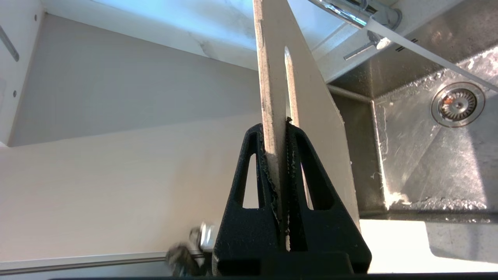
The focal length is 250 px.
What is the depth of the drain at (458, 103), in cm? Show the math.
Actual size ≈ 11.2 cm
Opposite edges: (458, 83), (458, 126)
Apparent size = 126 − 83 = 43 px
Distance from the camera = focal length × actual size ÷ apparent size = 250 × 11.2 ÷ 43 = 65.1 cm
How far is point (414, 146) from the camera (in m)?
0.709
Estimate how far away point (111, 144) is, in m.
0.626
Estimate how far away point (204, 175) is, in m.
0.727
